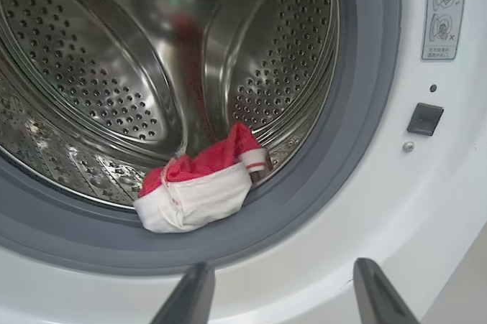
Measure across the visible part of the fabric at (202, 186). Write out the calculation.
True size ≈ 13.4 cm
Opposite edges: (142, 220), (265, 151)
Size in the image = √((265 - 142)² + (220 - 151)²) = 141 px
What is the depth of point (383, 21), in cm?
20.4
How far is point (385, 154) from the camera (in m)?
0.263
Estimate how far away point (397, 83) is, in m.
0.232
